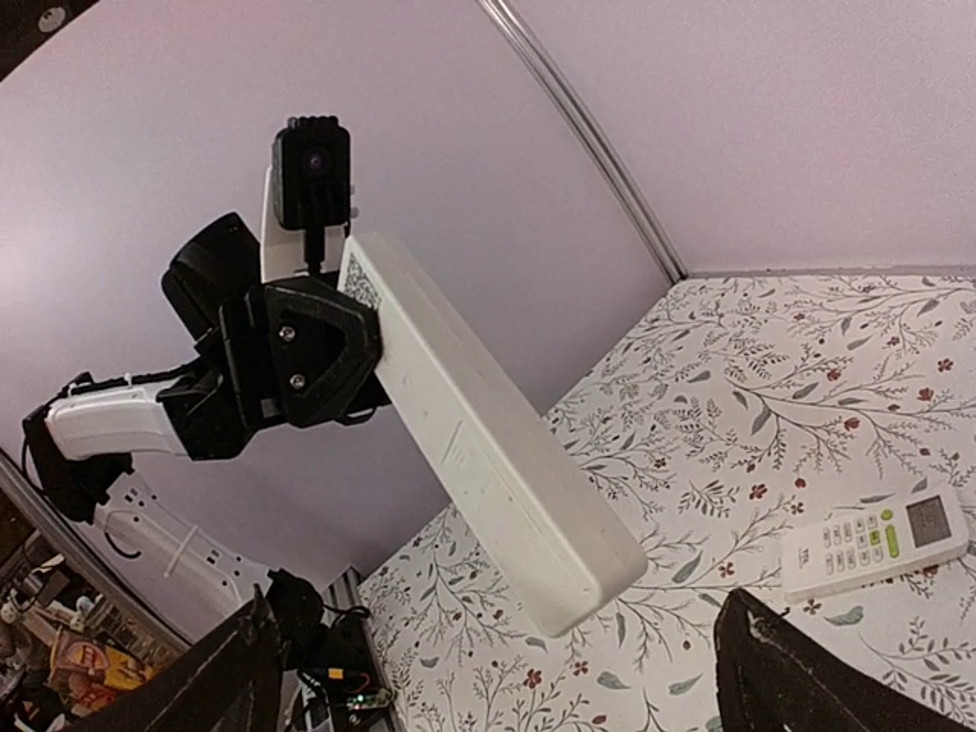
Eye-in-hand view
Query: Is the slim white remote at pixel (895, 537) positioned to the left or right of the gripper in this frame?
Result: Right.
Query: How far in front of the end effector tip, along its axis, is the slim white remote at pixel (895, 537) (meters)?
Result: 0.123 m.
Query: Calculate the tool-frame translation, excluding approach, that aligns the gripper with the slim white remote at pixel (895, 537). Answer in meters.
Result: 0.270 m to the right, 0.129 m down.
